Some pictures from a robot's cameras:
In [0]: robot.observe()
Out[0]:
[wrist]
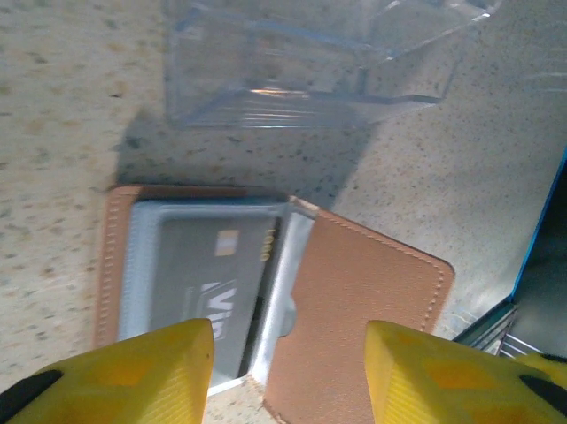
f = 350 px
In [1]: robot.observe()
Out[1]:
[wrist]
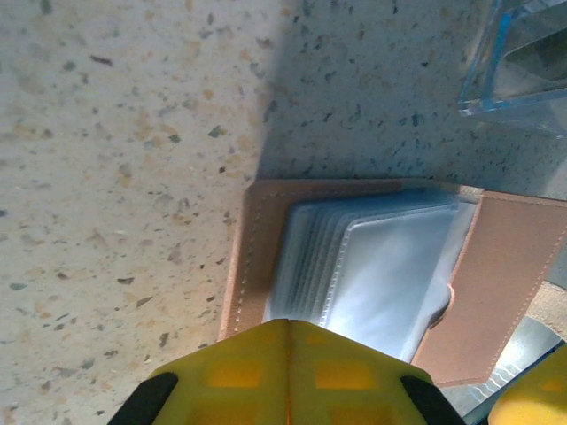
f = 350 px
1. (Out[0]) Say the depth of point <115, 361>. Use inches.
2.7 inches or so.
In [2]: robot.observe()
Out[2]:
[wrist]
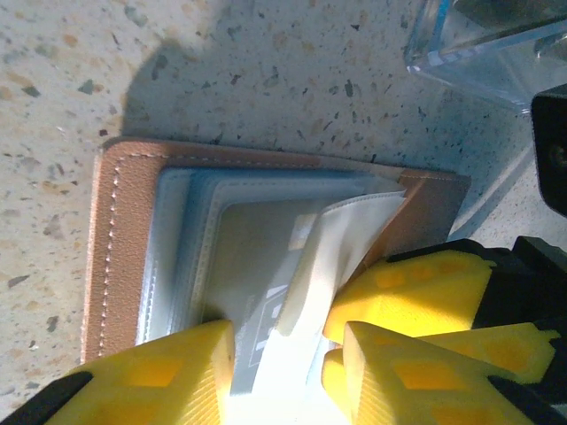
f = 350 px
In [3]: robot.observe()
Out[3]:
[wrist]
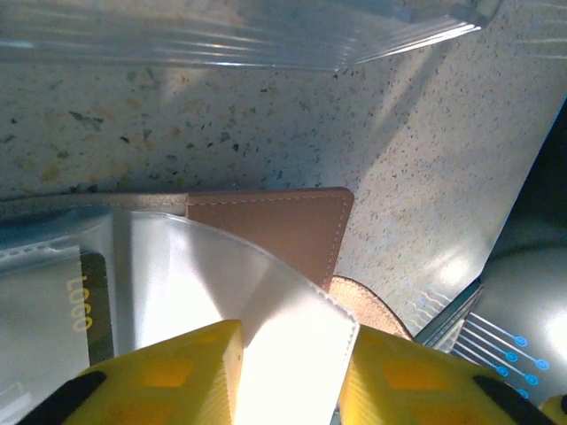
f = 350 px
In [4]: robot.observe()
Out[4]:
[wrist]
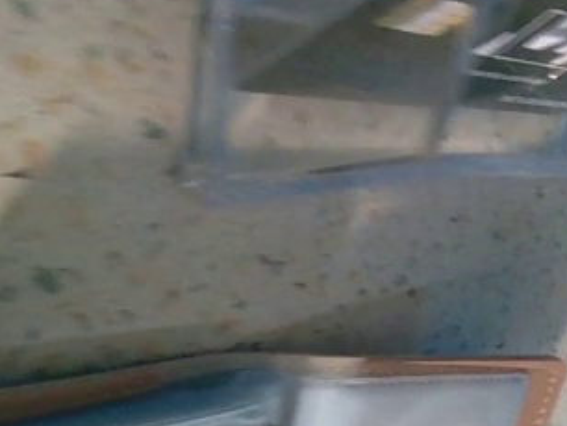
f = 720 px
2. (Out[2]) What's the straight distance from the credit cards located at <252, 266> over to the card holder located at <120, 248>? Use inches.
Best guess: 1.3 inches.
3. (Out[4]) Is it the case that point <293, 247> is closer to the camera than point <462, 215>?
Yes
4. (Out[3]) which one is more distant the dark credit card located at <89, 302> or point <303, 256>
The farther one is point <303, 256>.
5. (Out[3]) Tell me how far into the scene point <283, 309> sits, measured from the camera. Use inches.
Depth: 3.3 inches.
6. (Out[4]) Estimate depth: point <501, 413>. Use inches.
The depth is 6.2 inches.
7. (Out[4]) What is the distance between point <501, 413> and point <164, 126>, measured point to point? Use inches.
I get 4.0 inches.
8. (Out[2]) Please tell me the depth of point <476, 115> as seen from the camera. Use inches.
5.9 inches, roughly.
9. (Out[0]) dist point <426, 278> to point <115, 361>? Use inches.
approx 4.3 inches
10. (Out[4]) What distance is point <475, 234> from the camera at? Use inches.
That's 6.6 inches.
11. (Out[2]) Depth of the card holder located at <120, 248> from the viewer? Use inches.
About 3.1 inches.
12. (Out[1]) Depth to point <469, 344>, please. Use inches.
Depth: 6.5 inches.
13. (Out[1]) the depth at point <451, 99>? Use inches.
I'd estimate 4.6 inches.
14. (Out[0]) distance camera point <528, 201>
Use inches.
17.7 inches.
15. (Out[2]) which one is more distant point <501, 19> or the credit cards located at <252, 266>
Point <501, 19> lies farther out.
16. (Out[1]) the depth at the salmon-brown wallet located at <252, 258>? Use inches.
Depth: 3.4 inches.
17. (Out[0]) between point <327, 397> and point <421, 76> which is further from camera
Point <421, 76> is deeper.
